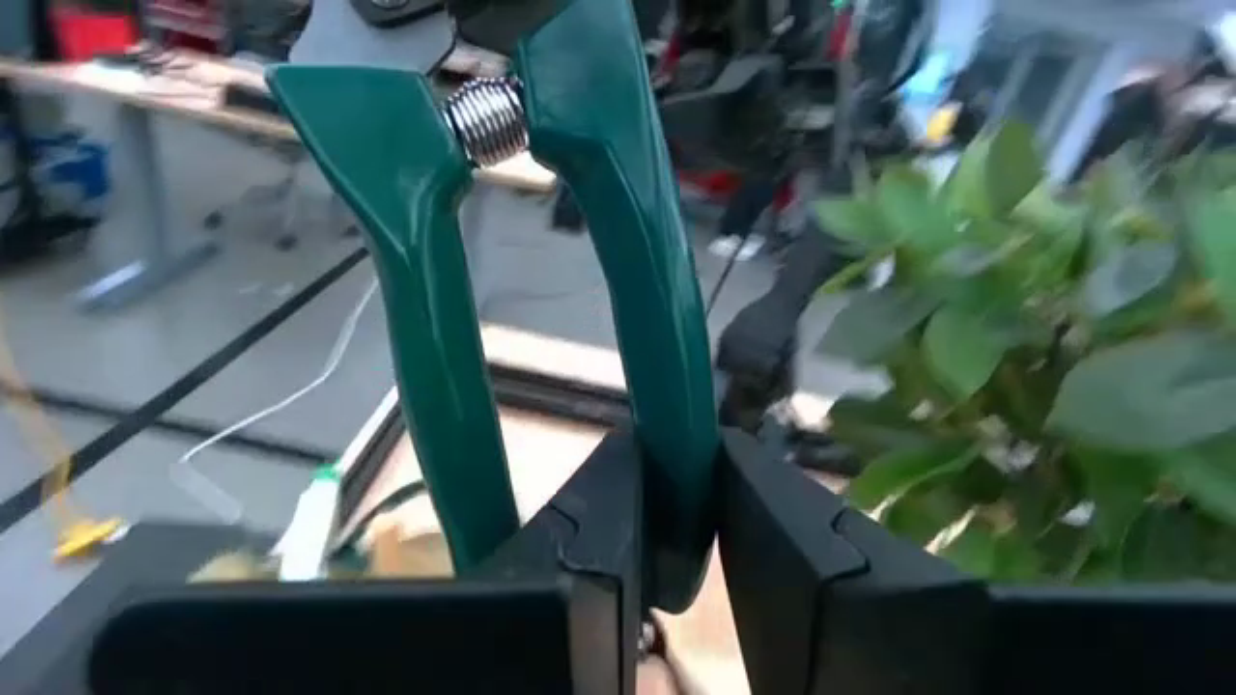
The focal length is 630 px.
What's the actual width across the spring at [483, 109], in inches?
0.4 inches wide.
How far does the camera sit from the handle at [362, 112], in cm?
Roughly 8.5 centimetres from the viewpoint.
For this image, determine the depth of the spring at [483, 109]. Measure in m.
About 0.088 metres.
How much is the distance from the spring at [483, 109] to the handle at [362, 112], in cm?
I'd say 1.6 centimetres.
